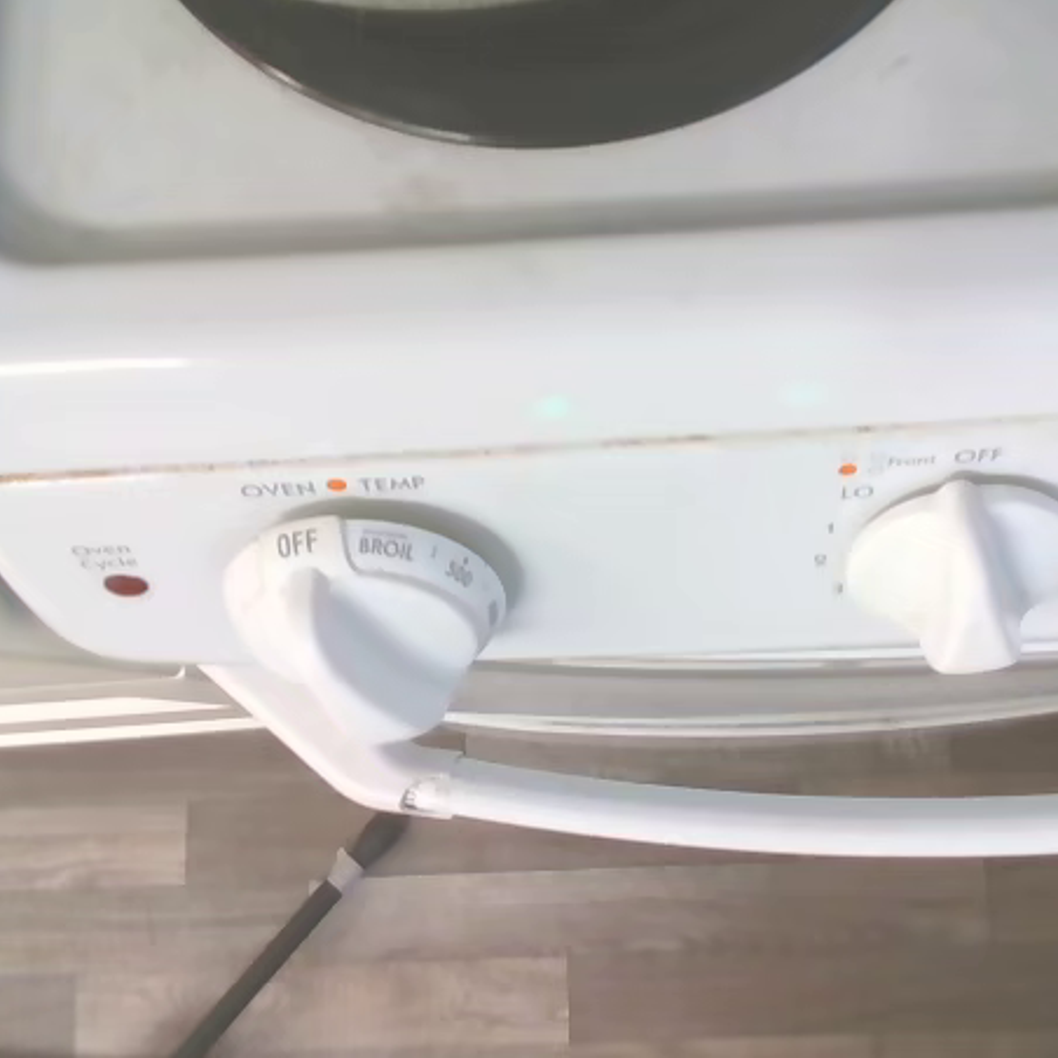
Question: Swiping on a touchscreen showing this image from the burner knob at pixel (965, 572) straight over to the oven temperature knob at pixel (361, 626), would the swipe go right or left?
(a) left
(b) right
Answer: a

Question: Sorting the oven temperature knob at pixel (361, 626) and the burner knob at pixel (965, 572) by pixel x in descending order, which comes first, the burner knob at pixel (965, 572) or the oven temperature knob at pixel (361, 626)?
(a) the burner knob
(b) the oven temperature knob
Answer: a

